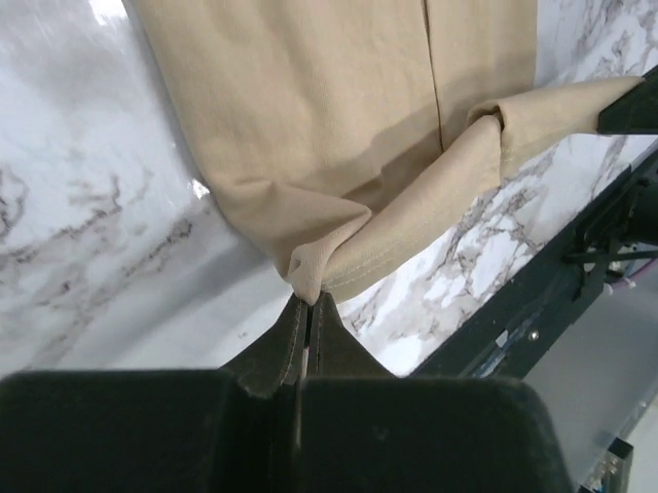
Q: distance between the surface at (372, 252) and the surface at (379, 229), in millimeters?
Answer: 10 millimeters
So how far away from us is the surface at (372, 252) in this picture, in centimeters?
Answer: 16.3 centimeters
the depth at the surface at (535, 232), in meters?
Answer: 0.325 meters
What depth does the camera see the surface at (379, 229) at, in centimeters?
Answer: 16.1 centimeters
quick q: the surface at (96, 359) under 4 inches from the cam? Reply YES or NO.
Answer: NO
